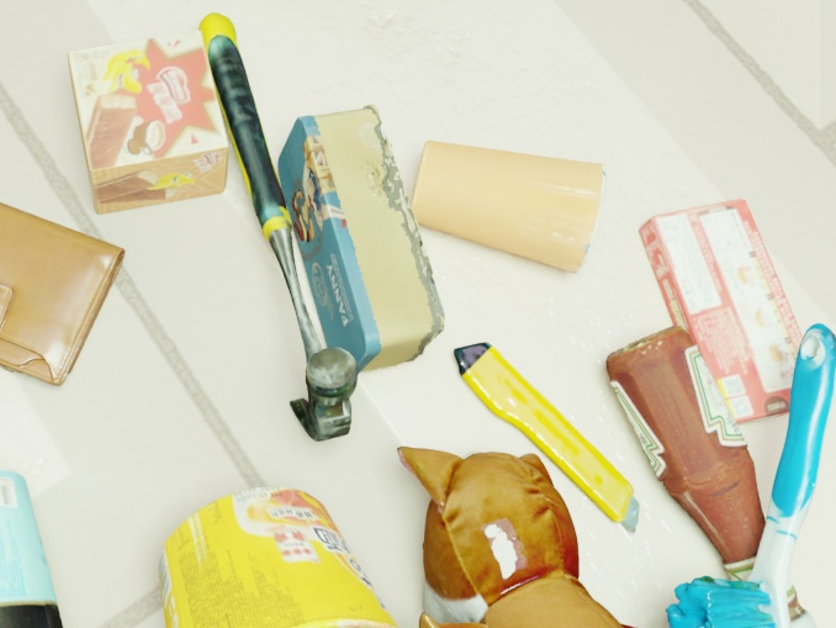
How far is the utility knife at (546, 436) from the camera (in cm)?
75.1
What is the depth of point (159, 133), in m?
0.746
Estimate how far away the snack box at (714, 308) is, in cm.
78.7
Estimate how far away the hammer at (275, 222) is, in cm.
76.0
